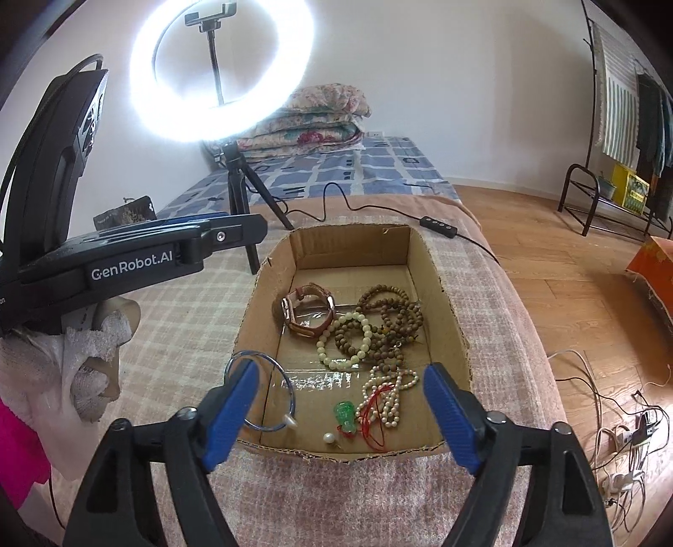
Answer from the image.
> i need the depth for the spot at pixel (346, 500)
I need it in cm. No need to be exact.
It's 15 centimeters away.
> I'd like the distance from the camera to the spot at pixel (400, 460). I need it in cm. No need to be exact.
Maybe 17 centimeters.
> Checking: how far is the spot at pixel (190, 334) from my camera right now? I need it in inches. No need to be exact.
About 12 inches from the camera.
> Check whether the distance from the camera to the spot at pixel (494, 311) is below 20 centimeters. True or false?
false
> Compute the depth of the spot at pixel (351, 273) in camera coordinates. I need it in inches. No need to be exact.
I'd say 14 inches.
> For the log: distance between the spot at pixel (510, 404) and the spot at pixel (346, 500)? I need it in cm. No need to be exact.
roughly 17 centimeters
